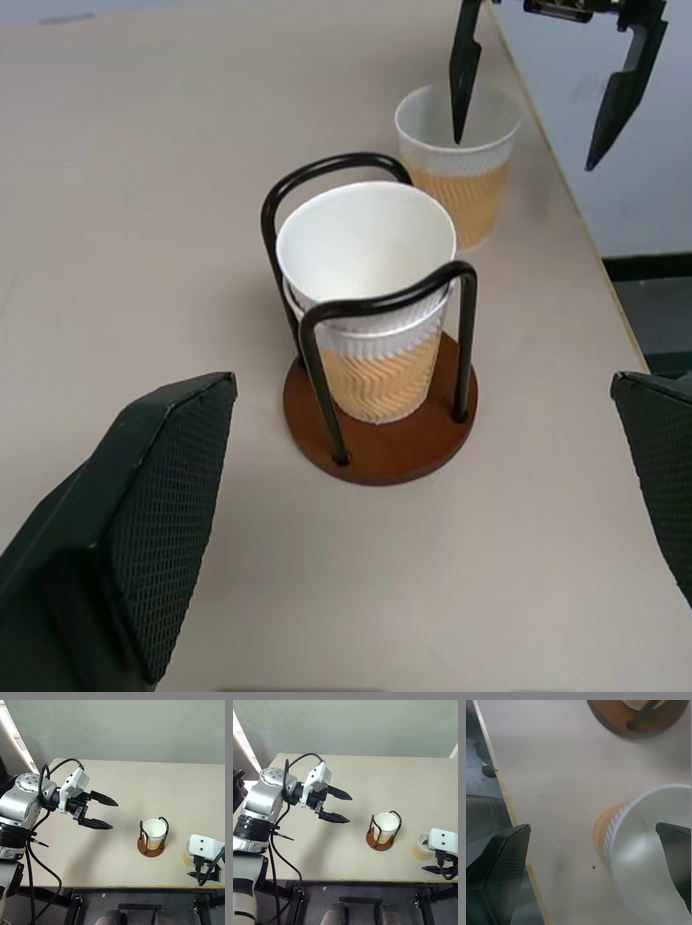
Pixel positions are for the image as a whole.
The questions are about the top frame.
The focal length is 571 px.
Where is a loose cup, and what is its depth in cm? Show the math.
Position in the image: (466, 161)
Opposite edges: (400, 150), (507, 174)
Apparent size = √((507 − 400)² + (174 − 150)²) = 110 px
True size ≈ 6.4 cm
Distance from the camera = focal length × true size ÷ apparent size = 571 × 6.4 ÷ 110 = 33.2 cm
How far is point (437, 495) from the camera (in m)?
0.274
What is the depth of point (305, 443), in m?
0.282
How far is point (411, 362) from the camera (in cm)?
24.3
